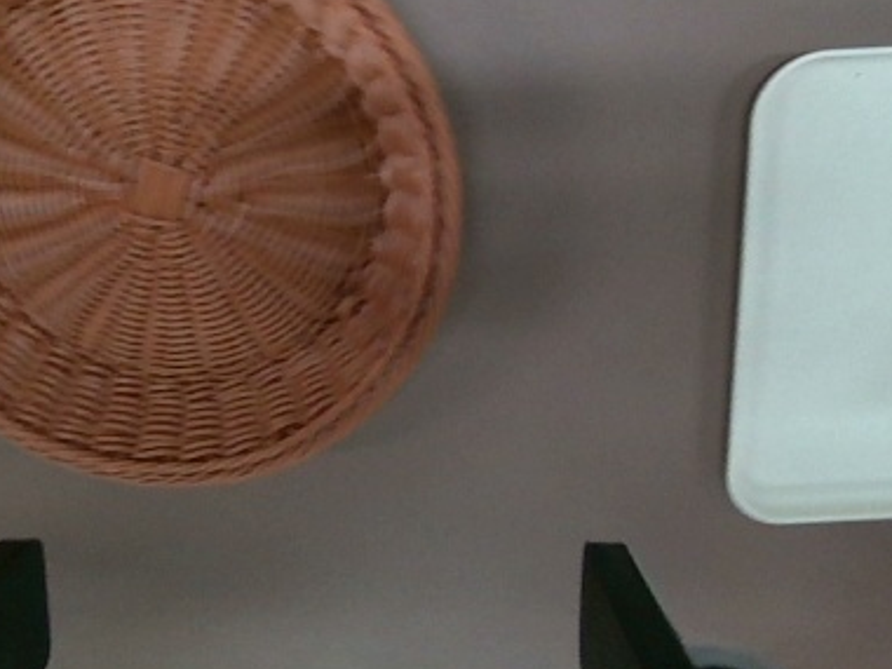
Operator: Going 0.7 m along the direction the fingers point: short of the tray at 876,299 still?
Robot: no
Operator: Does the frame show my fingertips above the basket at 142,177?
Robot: No.
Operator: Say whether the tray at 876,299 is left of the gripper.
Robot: no
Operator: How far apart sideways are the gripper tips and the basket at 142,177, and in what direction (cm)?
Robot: About 11.0 cm left, I think.
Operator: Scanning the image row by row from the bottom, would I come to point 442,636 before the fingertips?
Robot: Yes.
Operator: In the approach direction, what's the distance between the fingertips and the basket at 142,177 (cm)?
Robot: 30.7 cm in the pointing direction.
